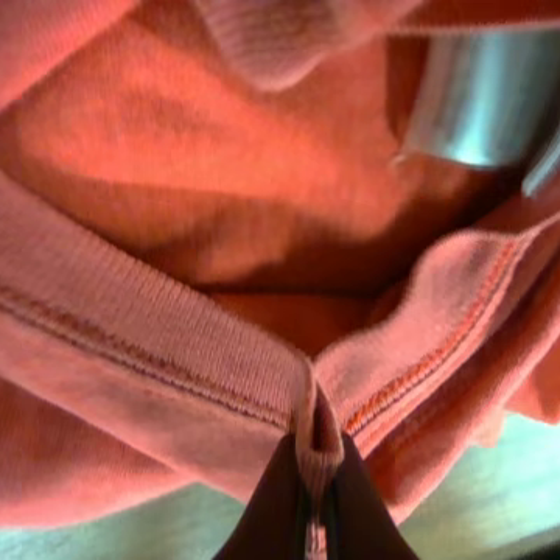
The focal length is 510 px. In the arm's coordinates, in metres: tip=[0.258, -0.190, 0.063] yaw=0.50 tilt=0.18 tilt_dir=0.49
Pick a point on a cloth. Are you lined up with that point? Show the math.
Cloth: at (153, 279)
Where the gripper would land: (280, 288)
Gap right in the image: about -0.036 m
Gap up in the image: about 0.012 m
Image right, in the arm's axes = (cos(yaw), sin(yaw)) = (cos(0.50), sin(0.50)) = (0.878, 0.479)
Image up, in the arm's axes = (-sin(yaw), cos(yaw)) = (-0.479, 0.878)
Move = gap right * image right + gap up * image up = -0.036 * (0.878, 0.479) + 0.012 * (-0.479, 0.878) = (-0.037, -0.007) m
Goal = tip + move = (0.258, -0.190) + (-0.037, -0.007) = (0.221, -0.197) m
Distance to move = sqrt((-0.037)^2 + (-0.007)^2) = 0.038 m
Lined up (within 0.02 m)? 0.038 >= 0.02, so no
